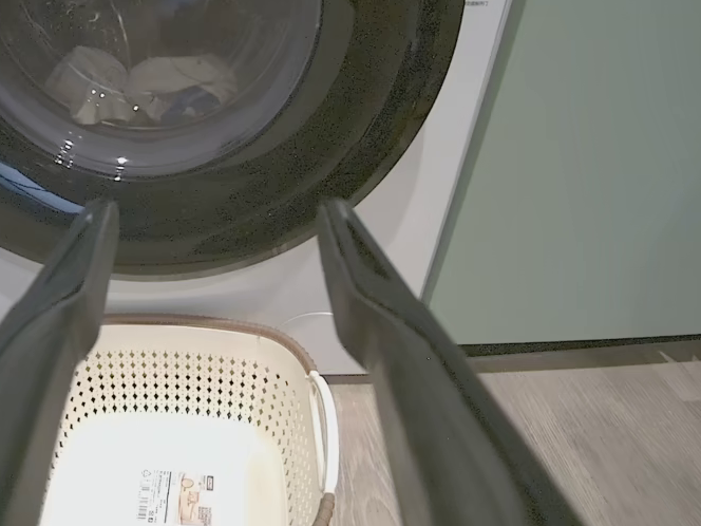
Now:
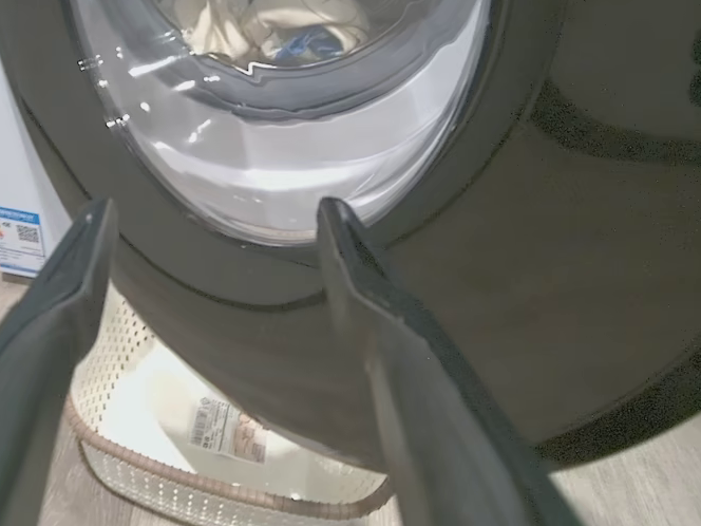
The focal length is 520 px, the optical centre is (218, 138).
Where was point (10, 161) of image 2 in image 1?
out of view
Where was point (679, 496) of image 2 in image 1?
[609, 472]
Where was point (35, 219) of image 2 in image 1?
out of view
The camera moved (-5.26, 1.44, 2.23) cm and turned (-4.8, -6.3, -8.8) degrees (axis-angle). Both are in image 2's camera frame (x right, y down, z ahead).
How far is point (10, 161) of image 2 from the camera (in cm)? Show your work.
Match in image 1: out of view, so can't triangulate
Estimated depth ≈ 55.4 cm
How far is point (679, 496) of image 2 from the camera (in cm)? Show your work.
Match in image 1: (609, 472)
Lens distortion: too large to triangulate
Estimated depth ≈ 53.1 cm
